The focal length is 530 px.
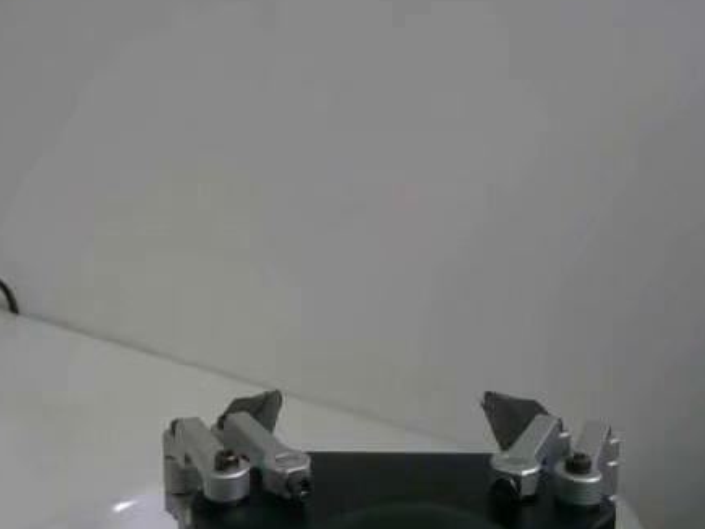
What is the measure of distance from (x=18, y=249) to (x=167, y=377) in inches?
8.59

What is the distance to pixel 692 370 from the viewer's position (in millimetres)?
450

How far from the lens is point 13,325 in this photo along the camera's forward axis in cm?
53.2

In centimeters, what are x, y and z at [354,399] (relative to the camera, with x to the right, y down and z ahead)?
(0.2, 13.3, 51.7)

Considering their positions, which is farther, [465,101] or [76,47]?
[76,47]

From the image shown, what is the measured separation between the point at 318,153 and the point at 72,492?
12.67 inches

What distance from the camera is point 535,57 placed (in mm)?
433

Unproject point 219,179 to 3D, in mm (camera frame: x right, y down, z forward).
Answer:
(-125, -80, 505)

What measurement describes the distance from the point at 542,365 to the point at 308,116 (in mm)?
308

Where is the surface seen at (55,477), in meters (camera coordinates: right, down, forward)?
(-0.193, 0.139, 0.343)

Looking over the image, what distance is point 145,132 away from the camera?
0.512 metres

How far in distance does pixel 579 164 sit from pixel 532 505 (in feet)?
1.180

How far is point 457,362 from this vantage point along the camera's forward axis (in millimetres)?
489

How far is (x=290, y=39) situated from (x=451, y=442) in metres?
0.400

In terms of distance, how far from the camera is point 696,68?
0.411m

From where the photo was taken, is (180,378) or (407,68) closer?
(407,68)

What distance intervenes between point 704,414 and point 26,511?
1.712 feet

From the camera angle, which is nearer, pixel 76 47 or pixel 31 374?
pixel 31 374

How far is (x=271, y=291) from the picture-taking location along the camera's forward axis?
1.679 ft

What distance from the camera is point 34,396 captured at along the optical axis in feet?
1.390

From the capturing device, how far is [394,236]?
481 mm
